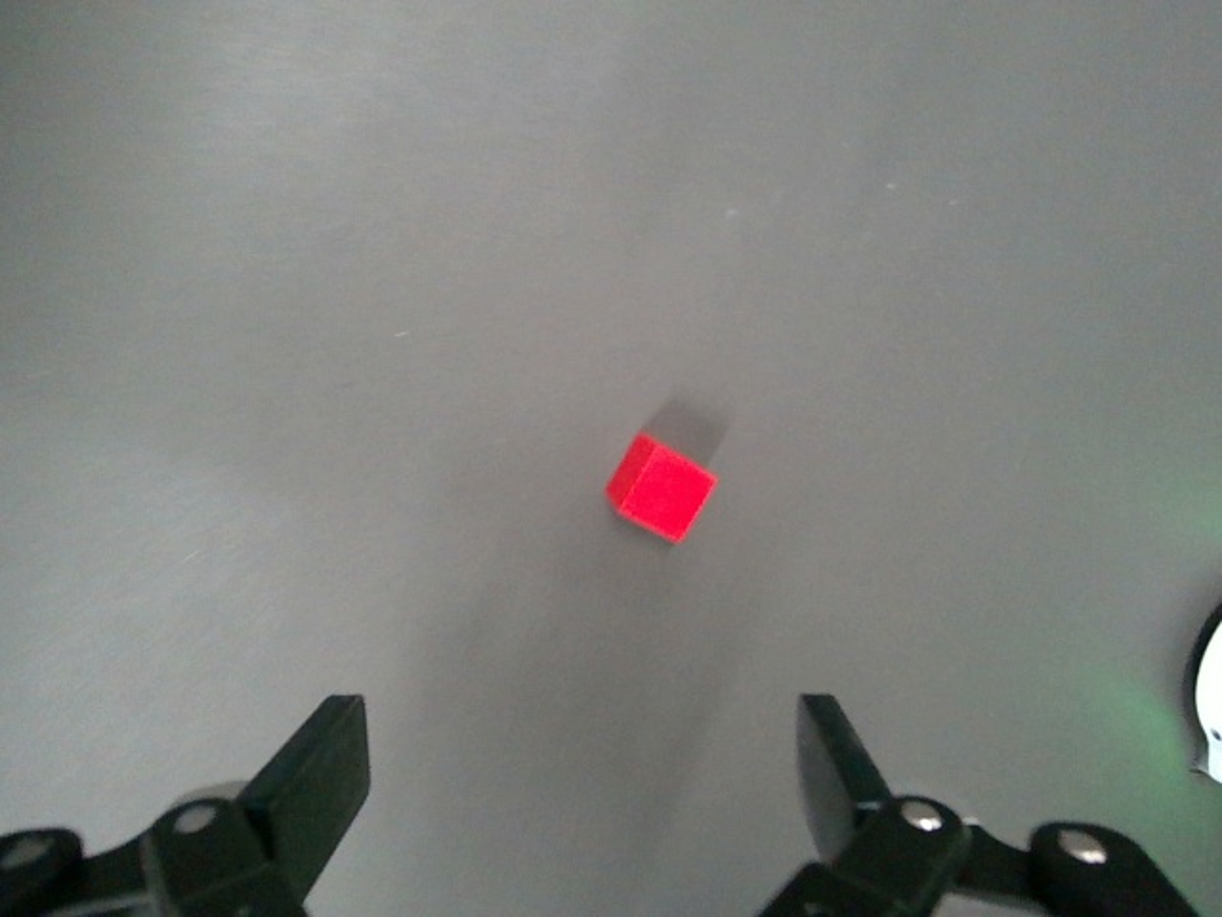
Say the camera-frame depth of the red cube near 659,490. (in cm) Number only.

33.7

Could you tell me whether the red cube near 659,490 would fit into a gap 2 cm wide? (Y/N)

N.

